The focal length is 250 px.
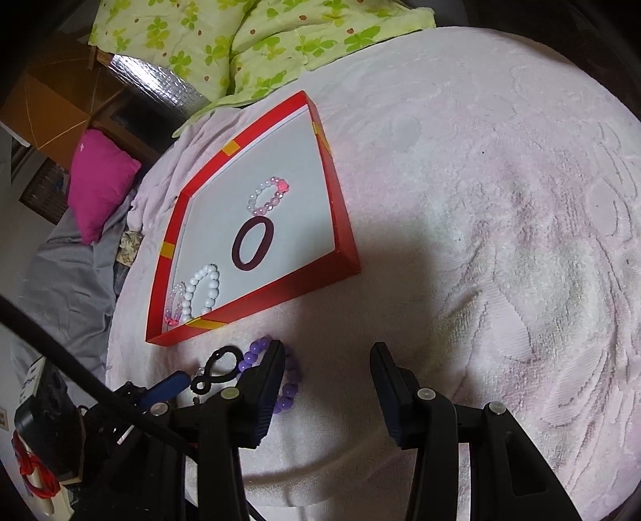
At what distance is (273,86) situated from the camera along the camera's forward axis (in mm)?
446

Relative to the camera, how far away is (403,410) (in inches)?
2.81

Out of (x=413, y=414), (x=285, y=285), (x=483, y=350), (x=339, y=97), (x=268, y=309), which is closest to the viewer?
(x=413, y=414)

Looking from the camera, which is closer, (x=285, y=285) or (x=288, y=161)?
(x=285, y=285)

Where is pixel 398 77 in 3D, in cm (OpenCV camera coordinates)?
(9.3, -26.1, 22.1)

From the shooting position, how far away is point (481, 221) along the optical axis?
123 mm

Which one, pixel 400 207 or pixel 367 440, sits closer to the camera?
pixel 367 440

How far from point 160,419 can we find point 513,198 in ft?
0.686

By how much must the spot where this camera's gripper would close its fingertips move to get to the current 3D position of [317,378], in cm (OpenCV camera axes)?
(-0.5, 2.1, 1.1)

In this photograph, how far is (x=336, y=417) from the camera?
12.6 cm

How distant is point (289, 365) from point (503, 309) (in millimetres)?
130

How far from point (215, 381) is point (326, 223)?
0.156 m

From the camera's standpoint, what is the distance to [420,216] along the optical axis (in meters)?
0.144

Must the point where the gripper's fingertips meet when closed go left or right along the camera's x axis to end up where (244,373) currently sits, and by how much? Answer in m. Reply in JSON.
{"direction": "left", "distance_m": 0.035}

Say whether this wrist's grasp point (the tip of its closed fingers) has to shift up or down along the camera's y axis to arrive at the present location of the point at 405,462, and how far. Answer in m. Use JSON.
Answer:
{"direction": "down", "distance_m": 0.056}

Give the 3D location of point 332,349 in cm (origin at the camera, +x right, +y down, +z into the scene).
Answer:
(0.4, 4.0, 14.3)

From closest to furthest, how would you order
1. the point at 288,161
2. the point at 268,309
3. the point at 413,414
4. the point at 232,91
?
the point at 413,414
the point at 268,309
the point at 288,161
the point at 232,91

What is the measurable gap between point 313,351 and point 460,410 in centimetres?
9.6

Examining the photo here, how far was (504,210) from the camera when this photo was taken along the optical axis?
4.61 inches

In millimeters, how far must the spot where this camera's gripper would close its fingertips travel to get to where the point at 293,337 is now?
38

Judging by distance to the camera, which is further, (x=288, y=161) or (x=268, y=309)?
(x=288, y=161)

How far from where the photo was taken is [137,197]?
1.846ft

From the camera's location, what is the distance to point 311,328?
0.510ft

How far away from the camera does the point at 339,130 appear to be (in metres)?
0.219

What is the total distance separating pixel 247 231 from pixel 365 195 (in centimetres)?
11.7

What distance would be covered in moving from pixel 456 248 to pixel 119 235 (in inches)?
33.72

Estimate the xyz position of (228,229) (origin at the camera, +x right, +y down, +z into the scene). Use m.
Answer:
(-0.104, -0.057, 0.249)
